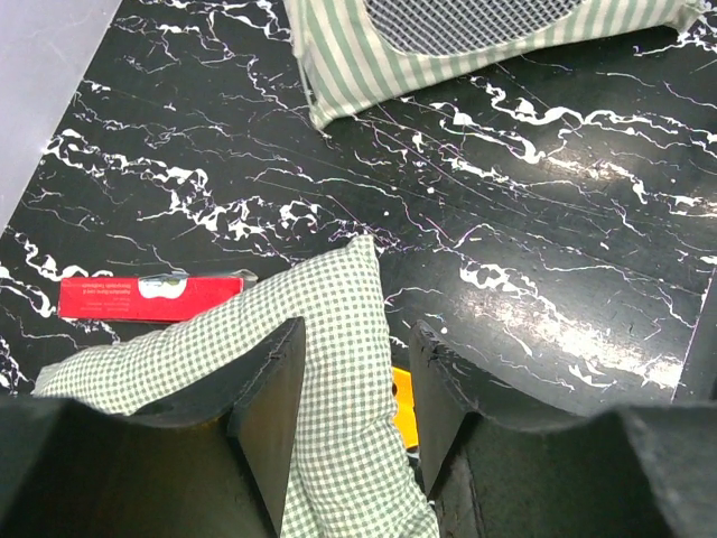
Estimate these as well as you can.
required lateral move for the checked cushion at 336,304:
left
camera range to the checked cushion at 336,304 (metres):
0.32
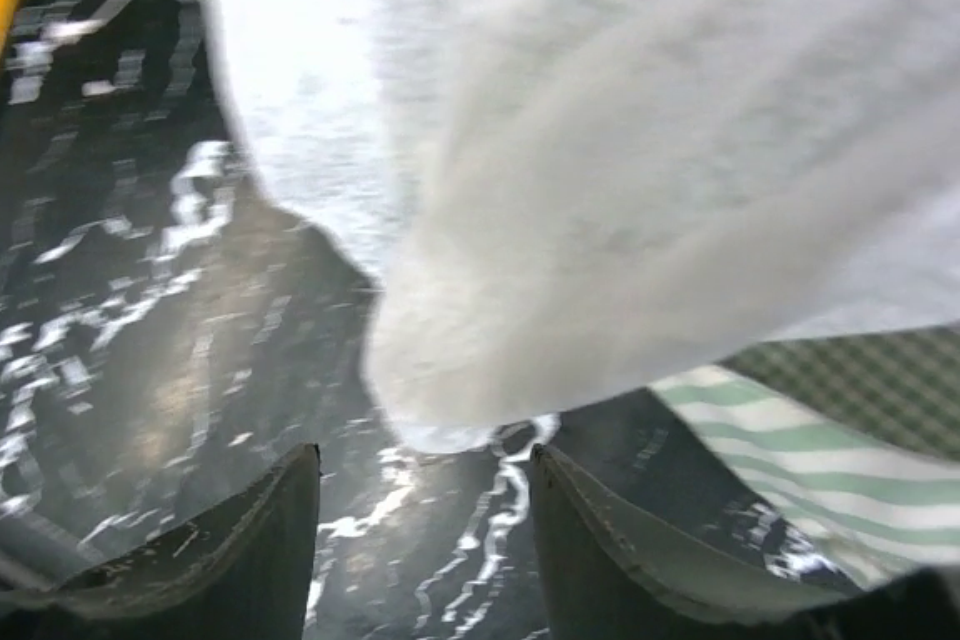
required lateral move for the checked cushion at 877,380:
right
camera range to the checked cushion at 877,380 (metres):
0.16
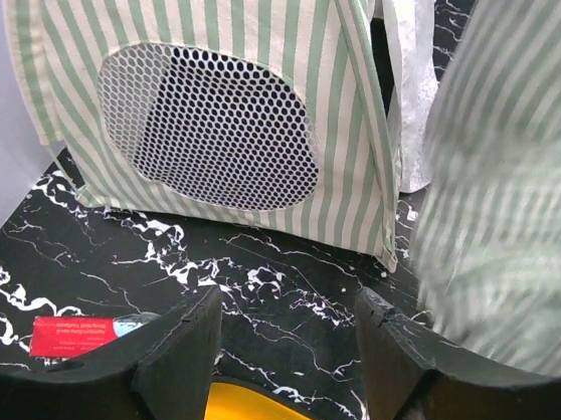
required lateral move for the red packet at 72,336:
left
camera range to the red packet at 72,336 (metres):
0.39
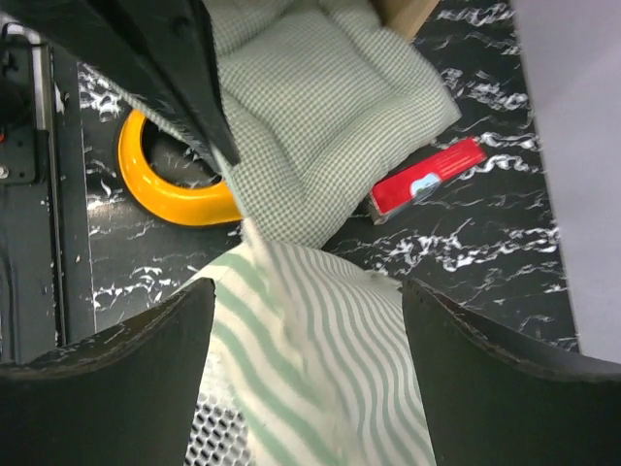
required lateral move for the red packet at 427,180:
right
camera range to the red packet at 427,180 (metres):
0.54
